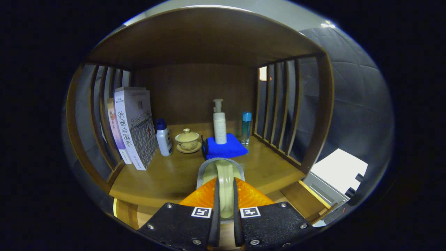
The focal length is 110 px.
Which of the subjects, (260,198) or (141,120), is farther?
(141,120)

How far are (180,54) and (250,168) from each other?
1.422ft

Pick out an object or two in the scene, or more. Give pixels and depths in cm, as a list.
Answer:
- brown wooden countertop (167,177): 23.6 cm

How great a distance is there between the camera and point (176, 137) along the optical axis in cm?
35.0

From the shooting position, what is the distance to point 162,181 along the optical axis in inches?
8.70

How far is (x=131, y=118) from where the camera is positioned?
0.206m

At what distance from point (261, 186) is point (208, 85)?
1.343ft

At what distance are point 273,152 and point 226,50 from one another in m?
0.400

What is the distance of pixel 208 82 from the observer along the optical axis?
0.392m

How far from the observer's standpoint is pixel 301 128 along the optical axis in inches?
34.73

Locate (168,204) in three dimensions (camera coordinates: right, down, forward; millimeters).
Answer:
(-45, 67, 61)

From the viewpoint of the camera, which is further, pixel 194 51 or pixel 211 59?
pixel 211 59

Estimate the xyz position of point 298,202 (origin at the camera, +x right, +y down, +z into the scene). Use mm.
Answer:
(208, 240, 210)

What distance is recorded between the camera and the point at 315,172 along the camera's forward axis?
0.369 m

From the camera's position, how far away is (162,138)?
0.977 feet

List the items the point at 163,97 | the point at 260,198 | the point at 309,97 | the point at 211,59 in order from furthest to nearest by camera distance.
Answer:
the point at 309,97, the point at 163,97, the point at 211,59, the point at 260,198

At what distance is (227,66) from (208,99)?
0.176 meters

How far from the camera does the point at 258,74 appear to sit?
15.68 inches
